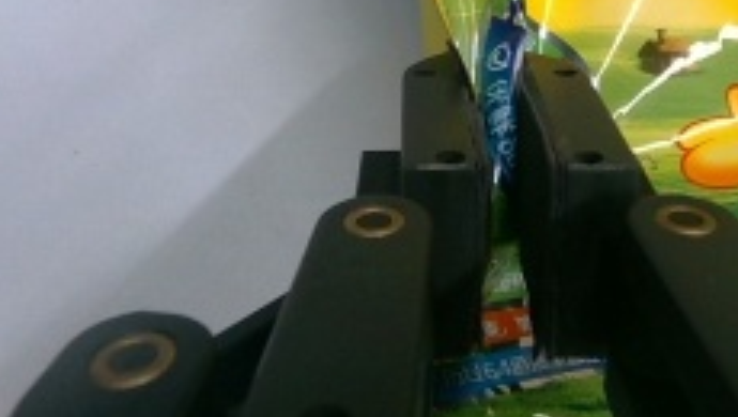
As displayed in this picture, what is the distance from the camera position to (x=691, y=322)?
5.8 centimetres

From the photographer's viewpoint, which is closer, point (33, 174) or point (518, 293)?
point (518, 293)

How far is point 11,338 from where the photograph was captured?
0.105 meters

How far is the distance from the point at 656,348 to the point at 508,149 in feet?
0.119

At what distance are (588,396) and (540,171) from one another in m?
0.027

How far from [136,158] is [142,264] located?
0.017m

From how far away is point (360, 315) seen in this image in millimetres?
62

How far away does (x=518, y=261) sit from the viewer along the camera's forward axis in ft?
0.295

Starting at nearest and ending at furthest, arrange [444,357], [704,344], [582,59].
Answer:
[704,344] → [444,357] → [582,59]

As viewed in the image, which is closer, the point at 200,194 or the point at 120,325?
the point at 120,325

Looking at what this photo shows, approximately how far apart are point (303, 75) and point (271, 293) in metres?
0.037

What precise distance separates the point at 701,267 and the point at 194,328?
0.048m

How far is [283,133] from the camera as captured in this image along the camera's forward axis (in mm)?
117

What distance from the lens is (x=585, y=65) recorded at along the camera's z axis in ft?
0.350

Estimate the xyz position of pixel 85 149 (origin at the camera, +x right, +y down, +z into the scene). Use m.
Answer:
(-0.043, -0.009, 0.112)

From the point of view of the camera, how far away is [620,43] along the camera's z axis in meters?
0.111

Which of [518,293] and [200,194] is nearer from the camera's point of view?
[518,293]

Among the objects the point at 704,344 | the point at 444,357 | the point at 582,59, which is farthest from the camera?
the point at 582,59

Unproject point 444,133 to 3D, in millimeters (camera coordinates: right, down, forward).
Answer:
(9, -9, 84)

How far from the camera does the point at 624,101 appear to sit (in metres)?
0.107

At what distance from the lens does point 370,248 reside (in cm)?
7.0

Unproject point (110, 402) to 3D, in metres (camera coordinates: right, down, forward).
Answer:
(-0.020, 0.015, 0.059)
